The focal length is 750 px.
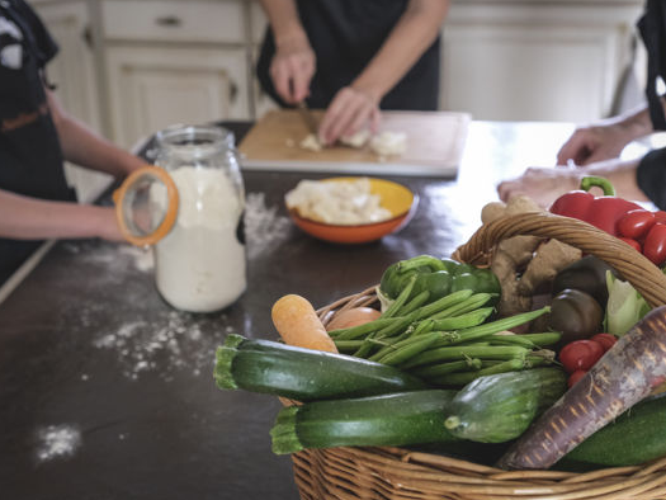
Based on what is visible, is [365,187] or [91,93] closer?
[365,187]

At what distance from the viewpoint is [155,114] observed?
3.55 m

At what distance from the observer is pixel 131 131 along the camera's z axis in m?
3.60

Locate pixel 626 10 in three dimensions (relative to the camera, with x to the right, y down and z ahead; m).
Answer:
(1.17, -0.96, 2.98)

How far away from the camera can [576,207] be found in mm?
891

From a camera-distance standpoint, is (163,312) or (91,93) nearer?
(163,312)

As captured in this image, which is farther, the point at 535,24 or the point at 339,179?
the point at 535,24

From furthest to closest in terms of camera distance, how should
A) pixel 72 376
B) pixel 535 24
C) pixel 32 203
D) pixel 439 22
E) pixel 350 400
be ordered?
pixel 535 24, pixel 439 22, pixel 32 203, pixel 72 376, pixel 350 400

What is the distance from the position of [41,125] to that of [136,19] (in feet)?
6.61

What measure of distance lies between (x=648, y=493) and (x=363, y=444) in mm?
217

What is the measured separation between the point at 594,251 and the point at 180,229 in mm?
641

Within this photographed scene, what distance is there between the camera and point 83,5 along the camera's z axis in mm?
3317

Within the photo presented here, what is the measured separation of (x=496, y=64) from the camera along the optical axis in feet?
10.5

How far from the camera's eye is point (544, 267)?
0.86 m

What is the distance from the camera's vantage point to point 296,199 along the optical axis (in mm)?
1413

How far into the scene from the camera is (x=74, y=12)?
10.8 ft

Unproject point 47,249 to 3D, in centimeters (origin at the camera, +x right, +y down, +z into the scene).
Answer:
(-53, 0, 139)

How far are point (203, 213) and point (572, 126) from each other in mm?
1289

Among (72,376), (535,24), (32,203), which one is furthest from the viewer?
(535,24)

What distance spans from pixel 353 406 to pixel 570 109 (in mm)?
2882

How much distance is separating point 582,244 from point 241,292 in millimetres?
638

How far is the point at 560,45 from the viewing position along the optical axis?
3103 mm

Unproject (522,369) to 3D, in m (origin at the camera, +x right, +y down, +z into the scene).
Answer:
(0.17, 0.11, 0.66)
